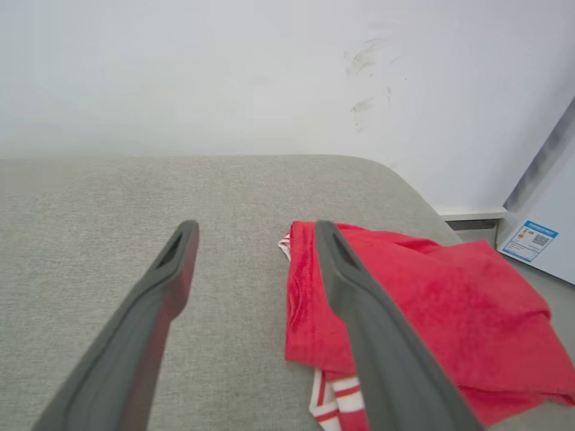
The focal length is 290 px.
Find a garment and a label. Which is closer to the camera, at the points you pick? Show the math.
Garment: pixel (440, 299), depth: about 20.5 cm
Label: pixel (529, 239), depth: about 73.2 cm
Comparison: 20.5 < 73.2
Closer: garment
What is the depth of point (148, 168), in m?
0.400
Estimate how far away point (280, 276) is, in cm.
25.4
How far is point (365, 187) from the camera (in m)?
0.389
